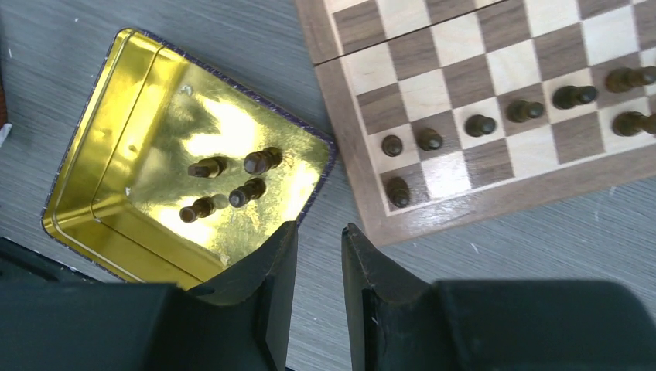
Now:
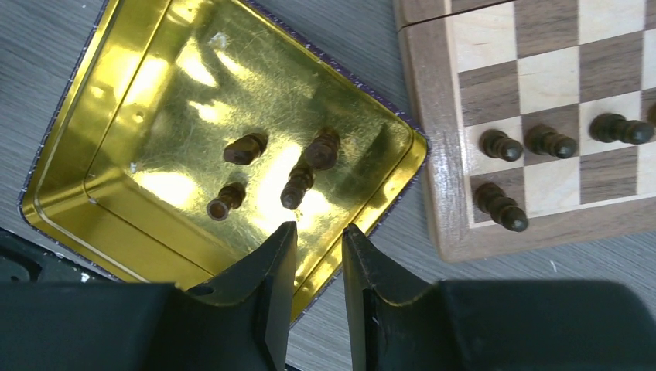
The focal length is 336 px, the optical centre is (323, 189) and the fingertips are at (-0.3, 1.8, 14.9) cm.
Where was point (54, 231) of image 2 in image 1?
[66, 240]
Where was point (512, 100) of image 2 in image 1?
[400, 112]
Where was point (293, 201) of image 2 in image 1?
[237, 199]
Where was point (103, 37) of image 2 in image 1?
[100, 94]
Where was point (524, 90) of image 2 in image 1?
[408, 104]
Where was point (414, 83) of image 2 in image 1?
[326, 106]
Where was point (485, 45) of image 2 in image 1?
[372, 74]
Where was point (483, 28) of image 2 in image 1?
[368, 62]
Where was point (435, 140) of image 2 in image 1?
[347, 147]
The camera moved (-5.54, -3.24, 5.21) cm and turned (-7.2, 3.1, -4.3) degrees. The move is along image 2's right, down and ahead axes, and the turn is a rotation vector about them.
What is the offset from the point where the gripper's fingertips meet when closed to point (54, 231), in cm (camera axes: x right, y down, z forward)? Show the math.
Same point in image 1: (66, 240)
Lens distortion: small
With the camera's turn undone = (66, 240) rotated by (7.2, -3.1, 4.3) degrees = (36, 178)
Disparity in y = 178 - 231 = -53 px
Pixels from centre = 178 - 189 = -11 px
Depth = (focal length × move down - pixels from centre × move ahead) / disparity = (336 × (-3.24) - (-11) × 5.21) / (-53) = (-1088.64 - (-57.31)) / (-53) = -1031.33 / (-53) = 19.5 cm
Right of the camera ≈ -15.9 cm
Down from the camera ≈ 2.5 cm
From the fingertips = (right, down, depth) - fingertips = (-15.9, 2.5, 19.5) - (-0.3, 1.8, 14.9) = (-15.6, 0.7, 4.6) cm
Between the fingers? no
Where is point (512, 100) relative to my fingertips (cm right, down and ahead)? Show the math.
Same point in image 1: (400, 112)
Lens distortion: small
With the camera's turn undone = (400, 112) rotated by (7.2, -3.1, 4.3) degrees = (391, 73)
Disparity in x = 391 - 512 = -121 px
Pixels from centre = 391 - 323 = 68 px
Depth = (focal length × move right - pixels from centre × move ahead) / disparity = (336 × (-5.54) - 68 × 5.21) / (-121) = (-1861.44 - 354.28) / (-121) = -2215.72 / (-121) = 18.3 cm
Right of the camera = (x - centre x) × depth / focal length = (512 - 323) × 18.3 / 336 = 10.3 cm
Down from the camera = (y - centre y) × depth / focal length = (100 - 189) × 18.3 / 336 = -4.8 cm
From the fingertips = (right, down, depth) - fingertips = (10.3, -4.8, 18.3) - (-0.3, 1.8, 14.9) = (10.6, -6.6, 3.4) cm
Between the fingers? no
